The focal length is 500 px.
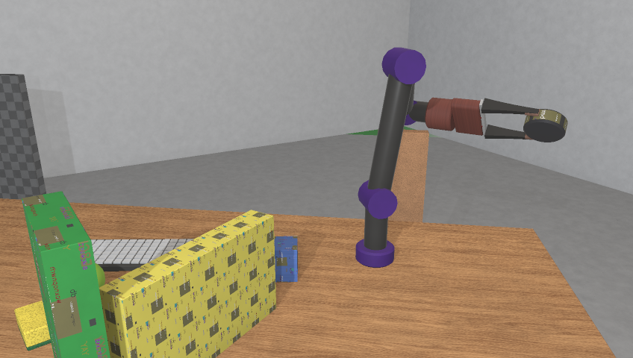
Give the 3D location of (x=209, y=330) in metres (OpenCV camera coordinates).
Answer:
(-0.166, 0.235, 0.770)

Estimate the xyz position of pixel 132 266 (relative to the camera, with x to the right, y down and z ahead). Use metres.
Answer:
(-0.388, 0.185, 1.051)

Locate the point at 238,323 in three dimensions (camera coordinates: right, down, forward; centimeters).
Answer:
(-13.0, 24.1, 83.2)

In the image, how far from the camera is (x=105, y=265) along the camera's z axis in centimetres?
105.1

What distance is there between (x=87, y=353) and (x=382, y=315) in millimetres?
503

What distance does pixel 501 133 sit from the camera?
1.162m

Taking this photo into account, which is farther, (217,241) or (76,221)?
(217,241)

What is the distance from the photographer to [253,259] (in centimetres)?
83.7

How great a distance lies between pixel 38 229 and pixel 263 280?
0.390 metres

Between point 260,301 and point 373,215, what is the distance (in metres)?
0.300

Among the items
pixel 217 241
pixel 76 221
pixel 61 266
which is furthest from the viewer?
pixel 217 241

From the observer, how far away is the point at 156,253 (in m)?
1.095

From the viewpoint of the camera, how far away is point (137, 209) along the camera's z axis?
4.515ft

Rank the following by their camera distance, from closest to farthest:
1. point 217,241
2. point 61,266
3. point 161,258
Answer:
point 61,266, point 161,258, point 217,241

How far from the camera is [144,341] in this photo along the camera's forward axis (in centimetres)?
65.9

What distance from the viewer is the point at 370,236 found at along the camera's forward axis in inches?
42.04

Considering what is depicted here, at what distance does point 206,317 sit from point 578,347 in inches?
23.89

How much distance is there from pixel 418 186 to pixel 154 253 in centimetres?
206.2

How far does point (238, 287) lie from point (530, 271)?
630mm

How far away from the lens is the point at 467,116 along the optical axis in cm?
114.0

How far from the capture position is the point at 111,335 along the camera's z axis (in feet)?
2.146

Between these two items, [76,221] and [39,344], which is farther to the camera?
[39,344]

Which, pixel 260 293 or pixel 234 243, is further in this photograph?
pixel 260 293
